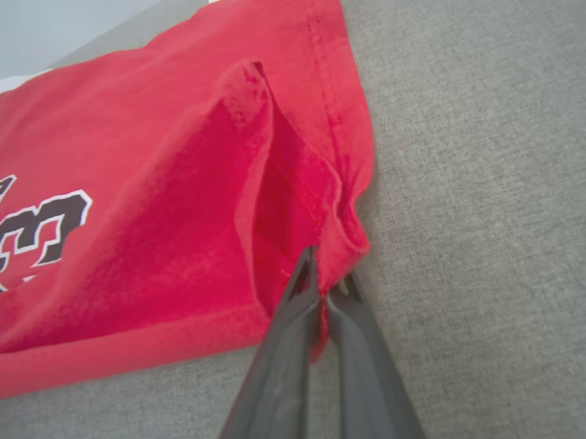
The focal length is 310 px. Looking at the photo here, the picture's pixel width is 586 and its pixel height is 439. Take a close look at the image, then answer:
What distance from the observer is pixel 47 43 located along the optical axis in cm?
53.5

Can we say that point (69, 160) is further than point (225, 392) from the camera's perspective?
Yes

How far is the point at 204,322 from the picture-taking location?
0.385 feet

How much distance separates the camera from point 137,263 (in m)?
0.13

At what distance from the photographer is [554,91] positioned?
0.10 metres

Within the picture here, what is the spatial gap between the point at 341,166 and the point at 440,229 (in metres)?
0.04

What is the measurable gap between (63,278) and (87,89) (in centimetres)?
13.3

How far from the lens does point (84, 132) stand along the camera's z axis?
195mm

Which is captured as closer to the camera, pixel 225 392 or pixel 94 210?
pixel 225 392

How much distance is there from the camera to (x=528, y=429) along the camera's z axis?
0.229 ft

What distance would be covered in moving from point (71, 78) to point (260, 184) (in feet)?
0.61

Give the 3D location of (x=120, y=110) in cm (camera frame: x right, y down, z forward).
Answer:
(-9.7, -6.2, 18.9)

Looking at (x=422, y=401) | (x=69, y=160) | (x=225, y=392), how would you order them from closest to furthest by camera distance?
(x=422, y=401) < (x=225, y=392) < (x=69, y=160)

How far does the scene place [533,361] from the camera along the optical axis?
0.244ft

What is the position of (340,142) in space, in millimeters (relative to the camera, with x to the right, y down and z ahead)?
(19, -30, 122)

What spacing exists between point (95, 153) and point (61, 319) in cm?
9.0

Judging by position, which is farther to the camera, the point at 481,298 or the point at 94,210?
the point at 94,210

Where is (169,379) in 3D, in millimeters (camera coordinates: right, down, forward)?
(-45, 59, 120)

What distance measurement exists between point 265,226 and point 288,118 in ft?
0.17

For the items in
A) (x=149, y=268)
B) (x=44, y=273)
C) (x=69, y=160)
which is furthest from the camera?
(x=69, y=160)

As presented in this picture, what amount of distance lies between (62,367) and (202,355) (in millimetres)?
64

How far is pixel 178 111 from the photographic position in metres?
0.17

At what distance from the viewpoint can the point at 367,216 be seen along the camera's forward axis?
0.359ft
